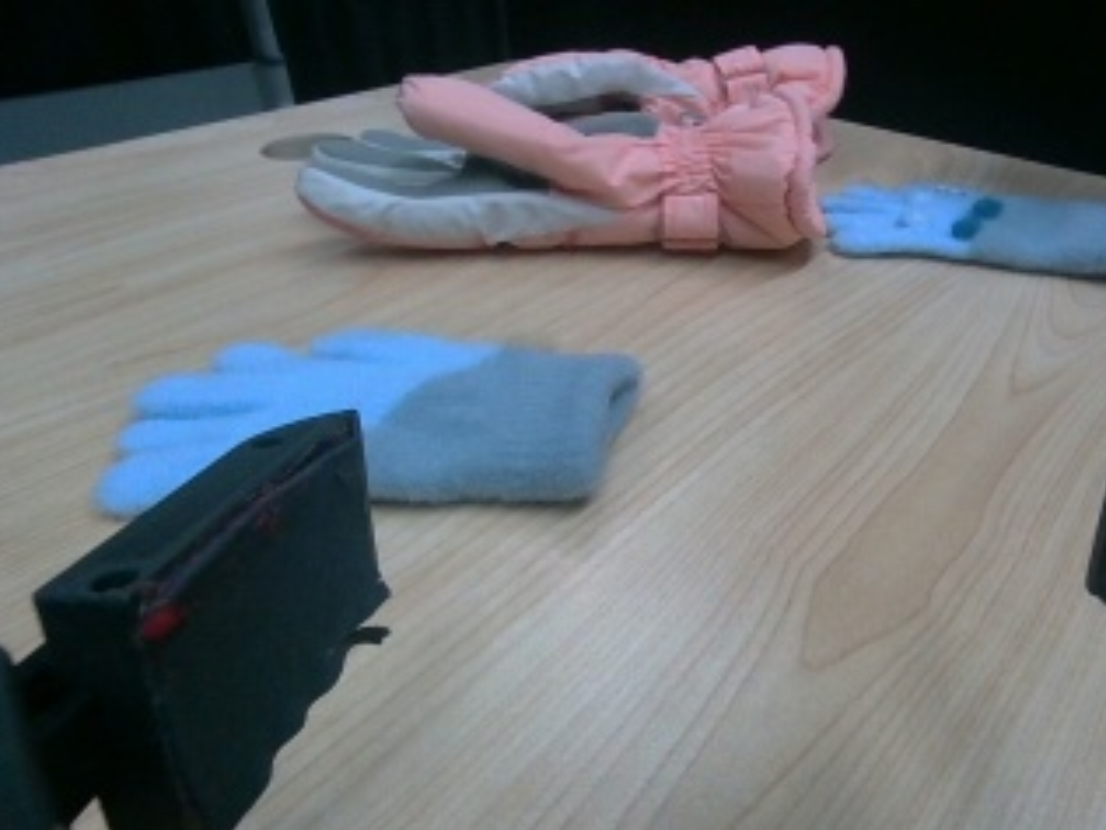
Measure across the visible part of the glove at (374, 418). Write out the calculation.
Physical size: about 13.5 cm
Edges: (128, 427), (632, 409)
Apparent size = sqrt((632 - 128)^2 + (427 - 409)^2) = 504 px
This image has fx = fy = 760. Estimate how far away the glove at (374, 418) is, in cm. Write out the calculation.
Depth = focal length * physical size / apparent size = 760 * 13.5 / 504 = 20.4 cm
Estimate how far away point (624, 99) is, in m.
0.378
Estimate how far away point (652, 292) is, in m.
0.284
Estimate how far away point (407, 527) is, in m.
0.182
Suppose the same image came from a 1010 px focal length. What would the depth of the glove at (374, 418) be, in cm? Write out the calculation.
Depth = focal length * physical size / apparent size = 1010 * 13.5 / 504 = 27.1 cm
